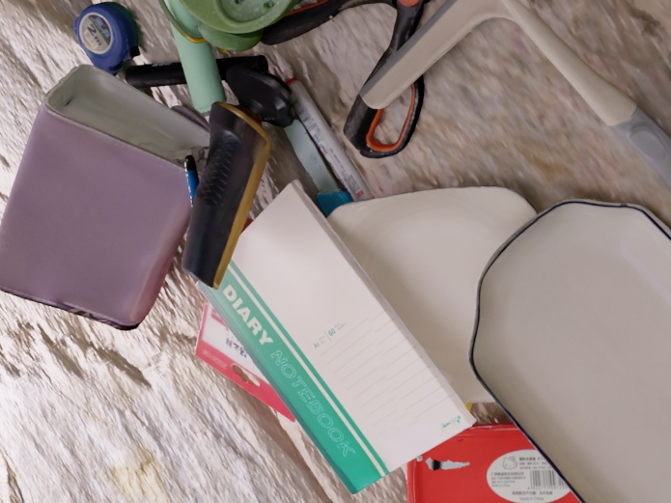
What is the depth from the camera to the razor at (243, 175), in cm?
65.3
